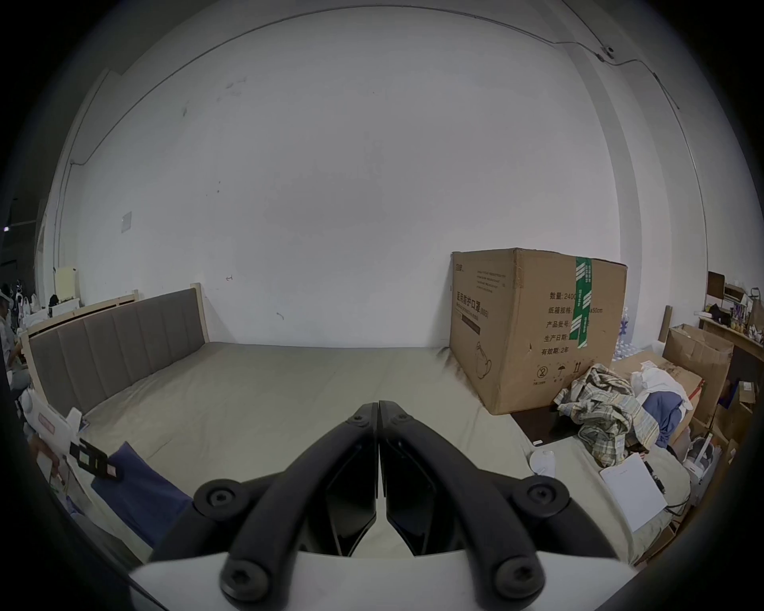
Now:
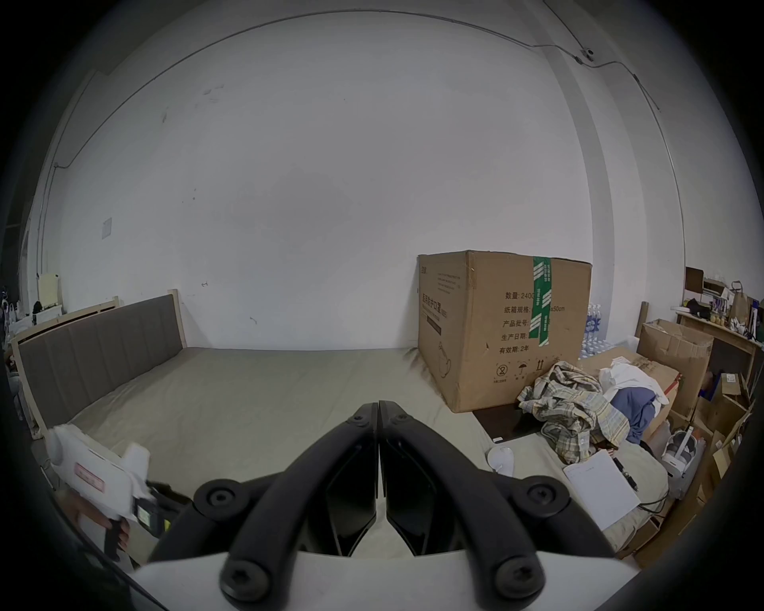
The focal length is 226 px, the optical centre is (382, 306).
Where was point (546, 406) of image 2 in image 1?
[584, 409]
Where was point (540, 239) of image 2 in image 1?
[570, 239]
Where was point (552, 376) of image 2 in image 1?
[588, 379]
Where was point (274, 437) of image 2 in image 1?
[307, 440]
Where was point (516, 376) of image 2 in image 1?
[555, 378]
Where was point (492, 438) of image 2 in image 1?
[532, 441]
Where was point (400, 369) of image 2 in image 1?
[433, 369]
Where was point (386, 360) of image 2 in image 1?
[418, 359]
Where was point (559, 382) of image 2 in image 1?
[595, 384]
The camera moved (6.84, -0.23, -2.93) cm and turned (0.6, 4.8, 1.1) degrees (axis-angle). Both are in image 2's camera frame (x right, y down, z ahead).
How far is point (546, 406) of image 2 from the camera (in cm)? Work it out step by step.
Match in image 1: (584, 409)
Lens distortion: too large to triangulate
Estimated depth ≈ 48.3 cm
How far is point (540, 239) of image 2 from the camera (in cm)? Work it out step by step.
Match in image 1: (570, 239)
Lens distortion: too large to triangulate
Estimated depth ≈ 115.5 cm
